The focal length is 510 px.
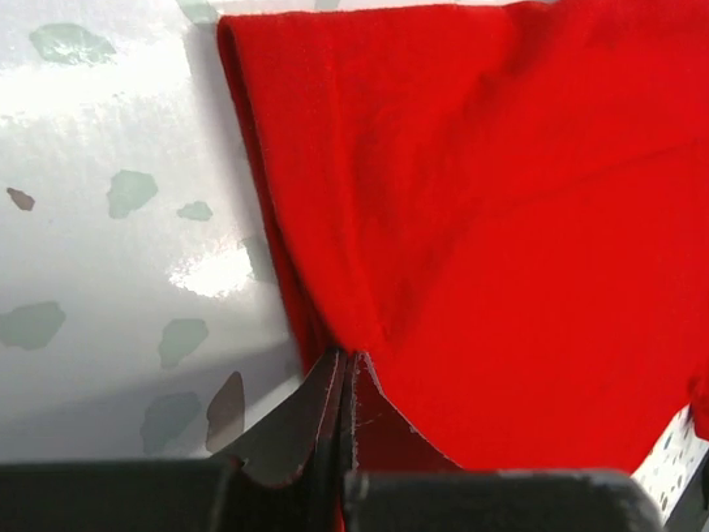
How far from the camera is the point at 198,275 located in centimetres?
12.8

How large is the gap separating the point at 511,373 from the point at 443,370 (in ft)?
0.180

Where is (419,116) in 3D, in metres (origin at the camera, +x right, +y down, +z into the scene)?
(0.020, -0.047, 0.160)

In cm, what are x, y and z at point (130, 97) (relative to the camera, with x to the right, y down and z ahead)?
(-4.8, -3.6, 11.0)

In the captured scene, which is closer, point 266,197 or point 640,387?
point 266,197

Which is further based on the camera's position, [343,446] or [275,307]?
[275,307]

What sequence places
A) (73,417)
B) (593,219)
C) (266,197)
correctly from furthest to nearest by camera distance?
(593,219) → (266,197) → (73,417)

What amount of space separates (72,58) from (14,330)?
5.6 cm

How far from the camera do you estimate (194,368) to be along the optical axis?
0.434ft

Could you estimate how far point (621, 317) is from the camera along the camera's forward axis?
309 mm

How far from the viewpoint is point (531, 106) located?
0.193 metres

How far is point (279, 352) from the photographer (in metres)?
0.149

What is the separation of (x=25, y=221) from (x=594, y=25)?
0.714ft

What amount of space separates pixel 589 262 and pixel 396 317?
0.146 m

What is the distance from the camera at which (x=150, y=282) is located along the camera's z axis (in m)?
0.121

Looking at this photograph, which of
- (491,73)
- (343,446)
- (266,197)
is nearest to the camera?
(343,446)

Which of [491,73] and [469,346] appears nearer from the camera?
[491,73]

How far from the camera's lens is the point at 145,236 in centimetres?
11.8

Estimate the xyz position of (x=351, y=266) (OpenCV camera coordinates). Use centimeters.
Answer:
(-0.1, 0.0, 15.1)

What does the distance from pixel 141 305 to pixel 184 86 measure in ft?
0.168

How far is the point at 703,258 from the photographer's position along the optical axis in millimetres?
397

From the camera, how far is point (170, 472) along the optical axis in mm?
34

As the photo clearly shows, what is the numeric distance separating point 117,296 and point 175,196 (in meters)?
0.026
